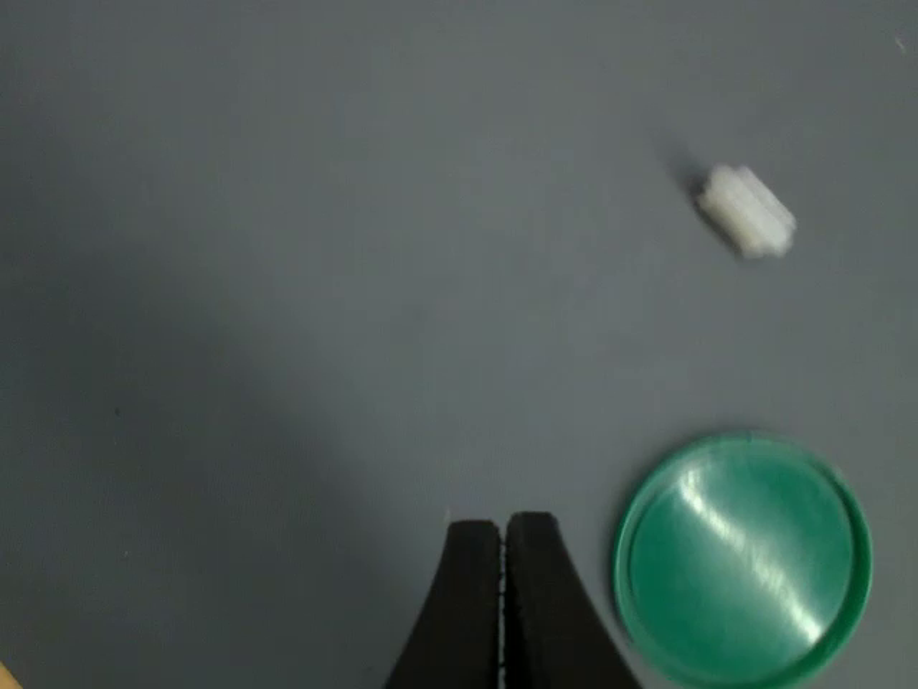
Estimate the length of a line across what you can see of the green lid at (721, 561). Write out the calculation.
True span ≈ 8.7 cm
Edge pixels: (613, 561), (871, 561)
Apparent span = 871 - 613 = 258 px
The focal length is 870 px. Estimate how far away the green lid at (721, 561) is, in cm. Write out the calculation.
Distance from the camera = focal length × true span / apparent span = 870 × 8.7 / 258 = 29.3 cm
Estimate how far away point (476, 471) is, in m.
0.29
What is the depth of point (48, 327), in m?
0.29
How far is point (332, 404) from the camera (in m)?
0.29
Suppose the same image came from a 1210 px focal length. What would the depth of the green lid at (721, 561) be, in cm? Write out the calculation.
Distance from the camera = focal length × true span / apparent span = 1210 × 8.7 / 258 = 40.8 cm
